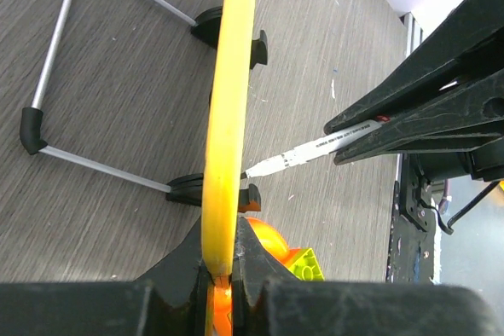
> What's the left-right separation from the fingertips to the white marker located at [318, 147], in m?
Roughly 0.051 m right.
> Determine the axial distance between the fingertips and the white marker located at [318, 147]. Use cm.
5.6 cm in the pointing direction.
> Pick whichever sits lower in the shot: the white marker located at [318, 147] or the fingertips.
The fingertips are lower in the shot.
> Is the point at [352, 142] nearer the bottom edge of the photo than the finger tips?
No.
